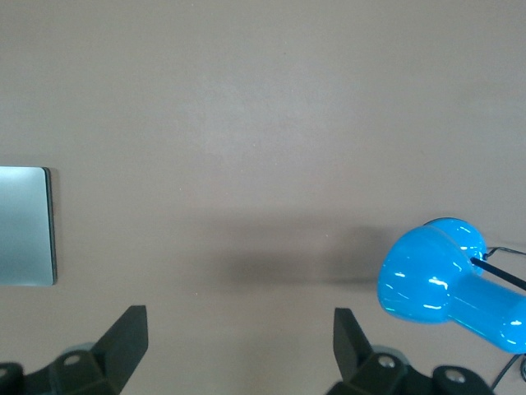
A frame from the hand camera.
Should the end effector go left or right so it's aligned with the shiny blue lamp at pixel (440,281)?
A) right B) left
A
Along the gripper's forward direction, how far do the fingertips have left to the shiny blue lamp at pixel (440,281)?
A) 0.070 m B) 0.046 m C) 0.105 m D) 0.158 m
D
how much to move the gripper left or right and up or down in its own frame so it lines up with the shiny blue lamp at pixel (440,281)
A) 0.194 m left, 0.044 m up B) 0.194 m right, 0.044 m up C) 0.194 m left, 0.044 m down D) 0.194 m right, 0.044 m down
D
